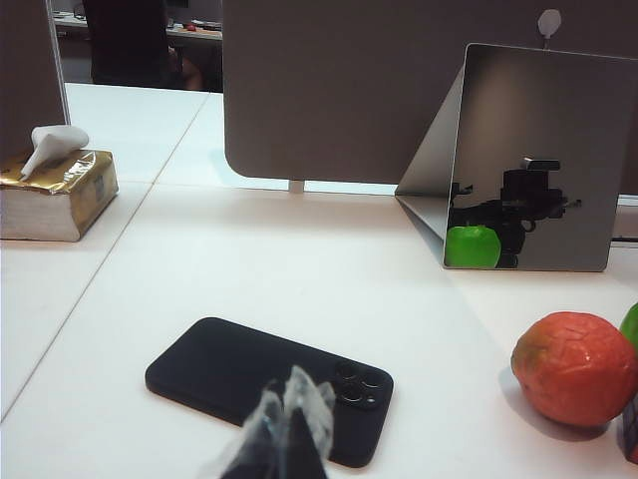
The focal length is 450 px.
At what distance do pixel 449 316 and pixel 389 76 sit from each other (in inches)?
13.02

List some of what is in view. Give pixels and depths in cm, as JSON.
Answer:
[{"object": "black phone", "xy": [230, 374], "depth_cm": 31.3}, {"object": "ball", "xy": [575, 368], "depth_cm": 28.0}]

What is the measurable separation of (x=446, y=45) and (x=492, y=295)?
1.079 ft

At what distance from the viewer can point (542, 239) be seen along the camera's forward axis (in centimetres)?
50.6

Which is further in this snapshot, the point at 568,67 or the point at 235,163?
the point at 235,163

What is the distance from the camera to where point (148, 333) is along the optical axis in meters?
0.36

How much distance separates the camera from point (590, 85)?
478 millimetres

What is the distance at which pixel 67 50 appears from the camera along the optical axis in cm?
266.4

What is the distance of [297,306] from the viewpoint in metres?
0.41

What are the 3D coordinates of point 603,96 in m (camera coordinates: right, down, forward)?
(0.293, -0.153, 0.483)

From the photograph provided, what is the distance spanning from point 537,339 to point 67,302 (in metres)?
0.37

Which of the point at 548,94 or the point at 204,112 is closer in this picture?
the point at 548,94

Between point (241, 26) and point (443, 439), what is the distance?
49.3 cm

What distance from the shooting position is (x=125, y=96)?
3.714 feet

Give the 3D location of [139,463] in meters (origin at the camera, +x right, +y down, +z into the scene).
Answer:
(-0.108, 0.127, 0.260)

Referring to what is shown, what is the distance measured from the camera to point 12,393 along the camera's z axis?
29.6cm

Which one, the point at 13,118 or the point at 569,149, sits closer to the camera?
the point at 569,149

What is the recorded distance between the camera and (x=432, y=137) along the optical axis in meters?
0.54
